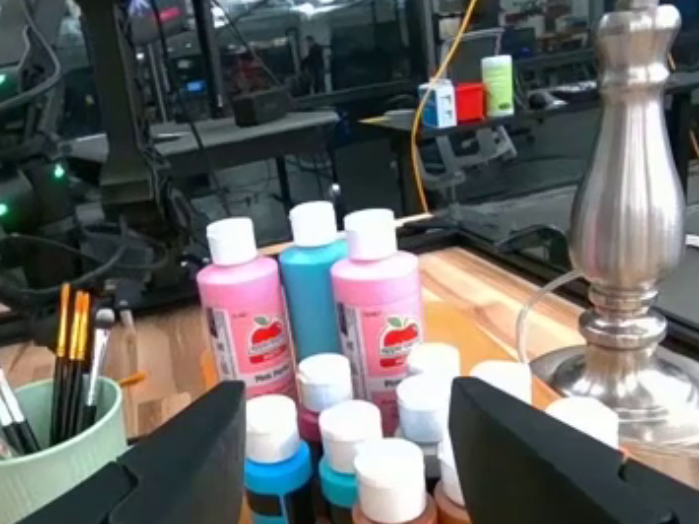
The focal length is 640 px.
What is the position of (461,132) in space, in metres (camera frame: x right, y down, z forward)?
(0.437, -0.508, 2.601)

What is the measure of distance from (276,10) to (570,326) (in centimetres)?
338.9

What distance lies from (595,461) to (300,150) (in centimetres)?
119.2

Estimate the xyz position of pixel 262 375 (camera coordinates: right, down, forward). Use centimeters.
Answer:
(-5.3, 6.9, 38.1)

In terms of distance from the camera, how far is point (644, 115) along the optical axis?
336mm

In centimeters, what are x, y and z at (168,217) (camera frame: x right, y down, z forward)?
(-20.6, -5.0, 71.0)

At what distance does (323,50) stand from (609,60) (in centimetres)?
350.5

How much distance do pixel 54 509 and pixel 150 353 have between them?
23.24 inches

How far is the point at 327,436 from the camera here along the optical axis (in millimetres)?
273

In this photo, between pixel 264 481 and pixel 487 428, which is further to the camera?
pixel 264 481

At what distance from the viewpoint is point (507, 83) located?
255.0 cm

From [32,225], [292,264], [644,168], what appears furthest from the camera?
[32,225]

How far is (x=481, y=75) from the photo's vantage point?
264.2 centimetres

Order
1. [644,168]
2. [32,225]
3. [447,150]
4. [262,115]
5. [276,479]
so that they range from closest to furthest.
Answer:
1. [276,479]
2. [644,168]
3. [32,225]
4. [262,115]
5. [447,150]

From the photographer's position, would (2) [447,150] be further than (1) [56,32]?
Yes

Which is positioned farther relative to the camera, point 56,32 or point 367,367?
point 56,32

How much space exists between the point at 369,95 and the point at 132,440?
3.477 m

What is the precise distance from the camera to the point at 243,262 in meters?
0.367

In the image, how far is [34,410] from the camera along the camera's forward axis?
0.333 meters

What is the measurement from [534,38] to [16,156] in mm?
3689

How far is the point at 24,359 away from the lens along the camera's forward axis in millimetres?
652

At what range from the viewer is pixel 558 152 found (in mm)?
3923

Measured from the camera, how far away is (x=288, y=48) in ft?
11.871
